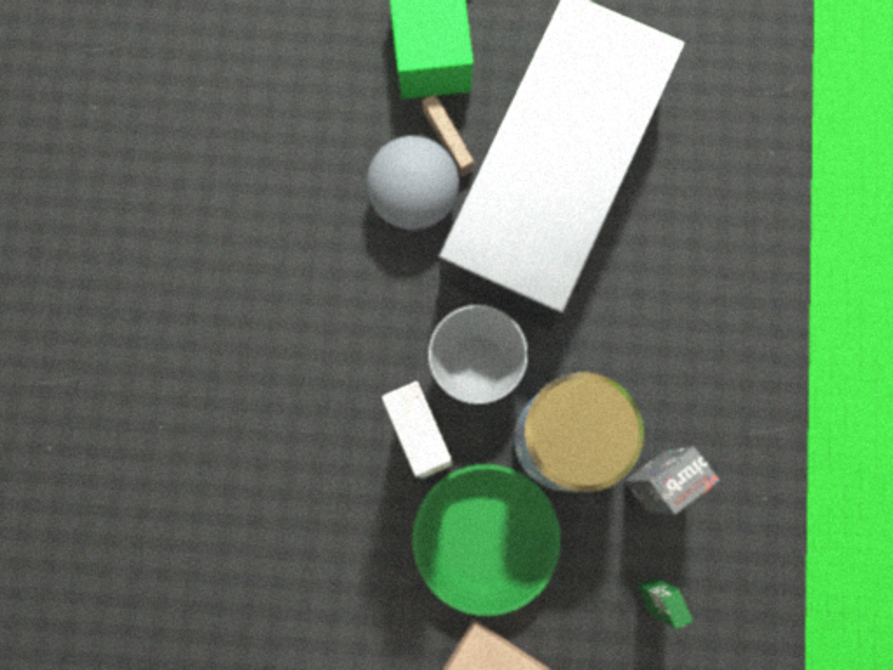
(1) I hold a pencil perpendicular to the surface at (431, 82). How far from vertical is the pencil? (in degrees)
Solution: 90 degrees
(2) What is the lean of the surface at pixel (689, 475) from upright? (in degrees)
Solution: 90 degrees
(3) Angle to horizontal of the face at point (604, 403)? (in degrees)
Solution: 0 degrees
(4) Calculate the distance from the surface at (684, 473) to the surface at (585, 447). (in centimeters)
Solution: 7 centimetres
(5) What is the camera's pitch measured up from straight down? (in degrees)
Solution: 9 degrees
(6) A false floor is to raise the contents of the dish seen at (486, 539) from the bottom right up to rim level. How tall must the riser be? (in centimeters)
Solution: 3 centimetres
